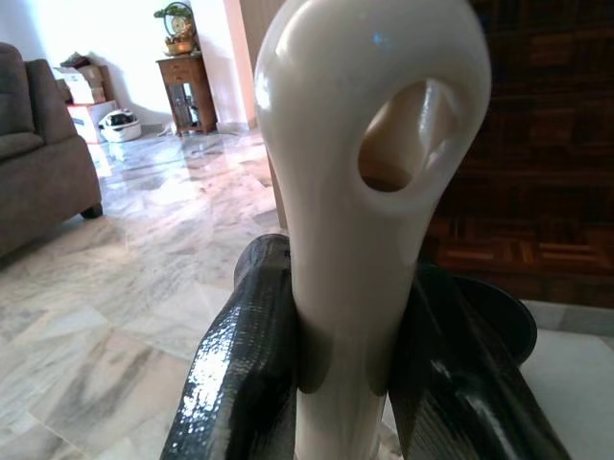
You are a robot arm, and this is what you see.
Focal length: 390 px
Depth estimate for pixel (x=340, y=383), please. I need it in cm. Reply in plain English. That's 7.5 centimeters.
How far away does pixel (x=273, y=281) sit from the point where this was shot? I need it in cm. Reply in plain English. Roughly 7.0 centimeters.
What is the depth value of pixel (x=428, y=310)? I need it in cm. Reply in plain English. About 6.5 centimeters from the camera.
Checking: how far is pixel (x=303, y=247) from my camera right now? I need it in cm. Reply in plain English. It's 6.0 centimeters away.
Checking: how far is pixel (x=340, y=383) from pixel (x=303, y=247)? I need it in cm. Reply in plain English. roughly 3.1 centimeters
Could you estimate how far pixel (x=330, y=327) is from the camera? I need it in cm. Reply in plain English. About 6.6 centimeters.
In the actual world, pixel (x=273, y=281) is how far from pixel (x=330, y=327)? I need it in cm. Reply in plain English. Straight line: 1.3 centimeters.
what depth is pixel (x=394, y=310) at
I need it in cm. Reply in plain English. Looks like 6.6 centimeters.
